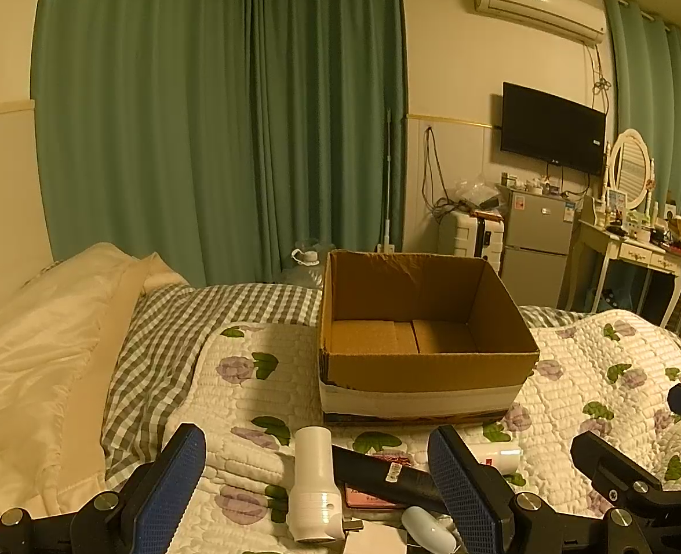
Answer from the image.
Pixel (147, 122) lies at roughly 34.8 inches from the camera.
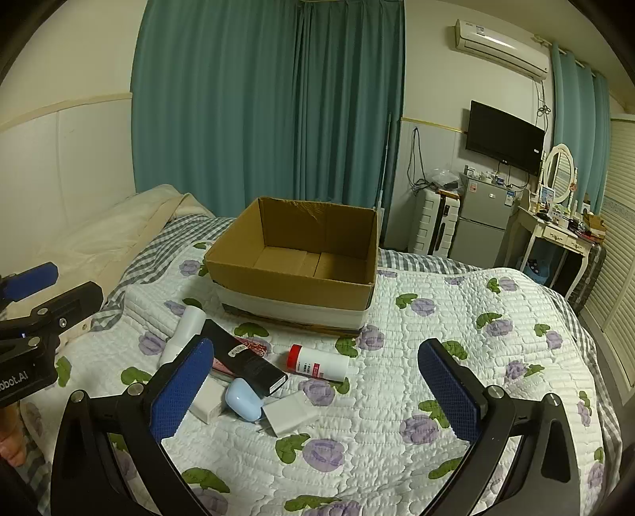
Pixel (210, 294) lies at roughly 15.1 inches from the camera.
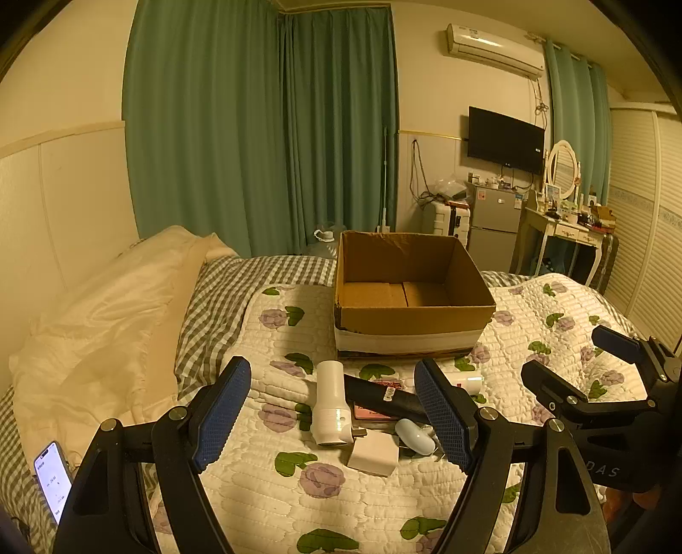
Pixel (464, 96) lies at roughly 53.2 inches from the camera.
